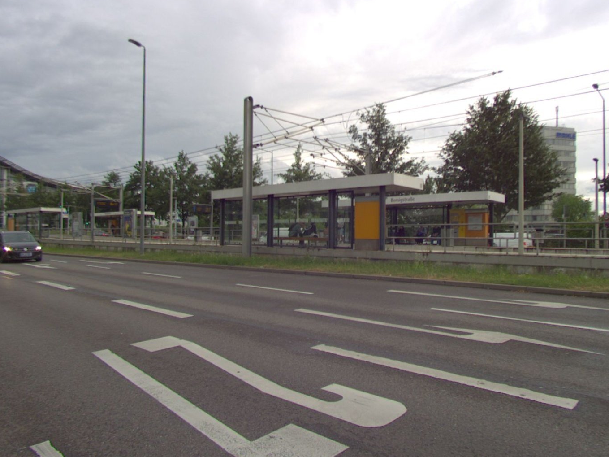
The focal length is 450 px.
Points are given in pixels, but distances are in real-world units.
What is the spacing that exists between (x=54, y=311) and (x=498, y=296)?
29.2 feet

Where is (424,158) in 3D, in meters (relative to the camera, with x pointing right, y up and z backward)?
(11.65, 6.61, -42.93)

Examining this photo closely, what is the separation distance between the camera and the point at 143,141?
24554 millimetres

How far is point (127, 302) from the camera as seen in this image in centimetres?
970

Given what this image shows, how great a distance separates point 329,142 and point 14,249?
59.4 ft

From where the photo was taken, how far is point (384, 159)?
4278 cm

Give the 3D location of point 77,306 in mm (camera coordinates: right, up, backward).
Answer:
(-4703, -1559, -9475)

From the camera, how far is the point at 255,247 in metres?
20.5

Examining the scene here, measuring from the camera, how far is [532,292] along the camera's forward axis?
32.1ft

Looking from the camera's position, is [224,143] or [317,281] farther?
[224,143]

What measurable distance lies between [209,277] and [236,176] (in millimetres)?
46756

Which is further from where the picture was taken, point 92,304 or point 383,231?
point 383,231

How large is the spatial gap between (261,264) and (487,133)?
82.6 ft

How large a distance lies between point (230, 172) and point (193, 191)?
9500mm

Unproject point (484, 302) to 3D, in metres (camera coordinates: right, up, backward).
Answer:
(3.53, -1.42, -8.64)

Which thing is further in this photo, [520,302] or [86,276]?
[86,276]

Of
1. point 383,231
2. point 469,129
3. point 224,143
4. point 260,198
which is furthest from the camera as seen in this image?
point 224,143

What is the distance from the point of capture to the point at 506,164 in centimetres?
3476

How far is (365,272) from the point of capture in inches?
541

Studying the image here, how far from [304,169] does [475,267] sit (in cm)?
4195

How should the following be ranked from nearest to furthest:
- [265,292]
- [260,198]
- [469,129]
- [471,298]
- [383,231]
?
1. [471,298]
2. [265,292]
3. [383,231]
4. [260,198]
5. [469,129]

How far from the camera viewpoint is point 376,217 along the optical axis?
53.2 ft

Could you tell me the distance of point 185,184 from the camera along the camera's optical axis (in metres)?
65.3
